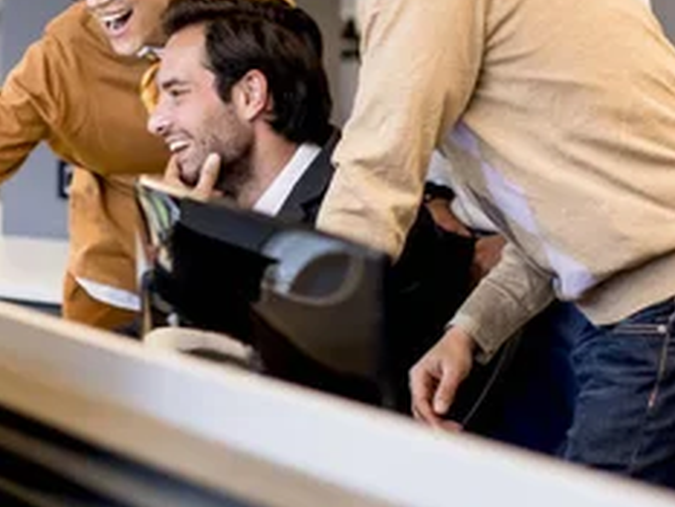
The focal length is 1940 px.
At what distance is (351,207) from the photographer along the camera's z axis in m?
2.08

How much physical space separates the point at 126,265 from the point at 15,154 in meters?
0.30

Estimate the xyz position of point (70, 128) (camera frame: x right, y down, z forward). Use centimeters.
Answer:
(-43, -20, 314)

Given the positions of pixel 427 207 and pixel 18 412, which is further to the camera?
pixel 427 207

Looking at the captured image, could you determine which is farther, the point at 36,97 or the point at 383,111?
the point at 36,97

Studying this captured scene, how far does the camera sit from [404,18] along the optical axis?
6.91 feet

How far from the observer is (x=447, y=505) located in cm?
114

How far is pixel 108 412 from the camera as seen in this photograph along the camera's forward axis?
142cm

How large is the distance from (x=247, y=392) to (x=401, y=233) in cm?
82

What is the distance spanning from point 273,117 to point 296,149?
0.18 ft

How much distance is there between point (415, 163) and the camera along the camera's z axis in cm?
209

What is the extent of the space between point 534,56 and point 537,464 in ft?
3.70

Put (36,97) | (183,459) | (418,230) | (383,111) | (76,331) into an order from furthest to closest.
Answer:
(36,97) > (418,230) > (383,111) > (76,331) > (183,459)

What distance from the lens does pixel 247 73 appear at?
8.19ft

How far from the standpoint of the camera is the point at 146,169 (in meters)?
3.17

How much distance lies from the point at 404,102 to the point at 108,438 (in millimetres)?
805

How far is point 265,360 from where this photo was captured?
4.95 ft

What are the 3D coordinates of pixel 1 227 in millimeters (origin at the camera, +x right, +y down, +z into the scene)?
(-1007, -76, 5778)

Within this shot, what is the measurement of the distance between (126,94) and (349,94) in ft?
22.7

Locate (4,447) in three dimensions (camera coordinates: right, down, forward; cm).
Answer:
(-26, 15, 150)

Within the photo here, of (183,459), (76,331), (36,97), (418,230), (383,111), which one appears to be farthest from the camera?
(36,97)

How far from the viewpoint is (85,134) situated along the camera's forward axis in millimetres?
3142

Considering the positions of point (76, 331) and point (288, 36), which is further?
point (288, 36)
